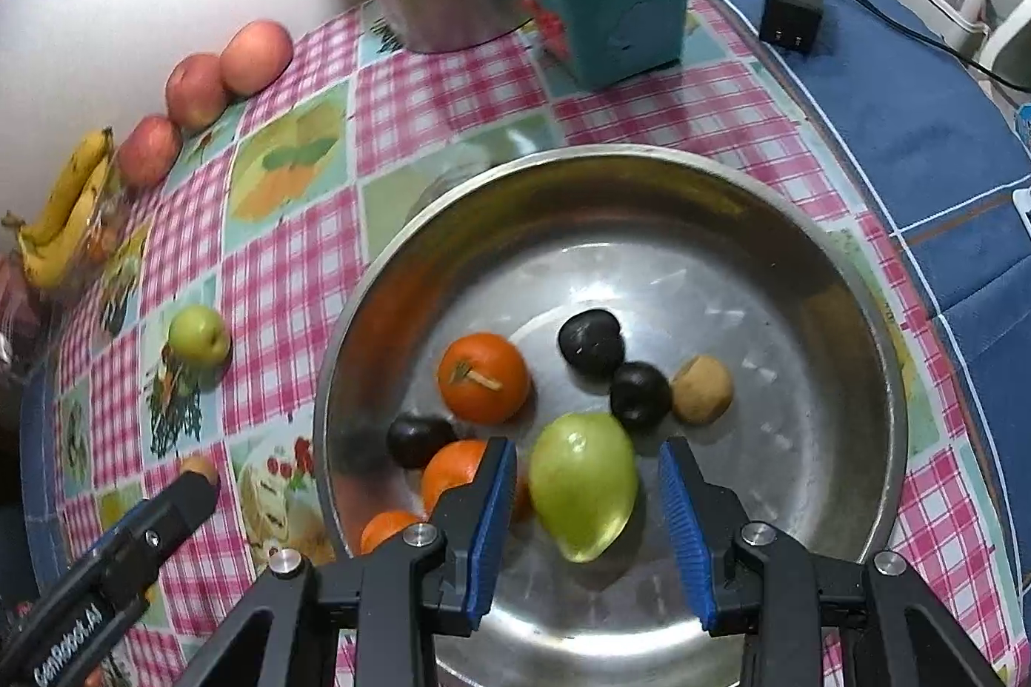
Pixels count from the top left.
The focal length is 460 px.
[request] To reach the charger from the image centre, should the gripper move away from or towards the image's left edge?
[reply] away from
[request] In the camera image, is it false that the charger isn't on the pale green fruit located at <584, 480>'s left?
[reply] no
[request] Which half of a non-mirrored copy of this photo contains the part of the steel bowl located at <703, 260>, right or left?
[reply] right
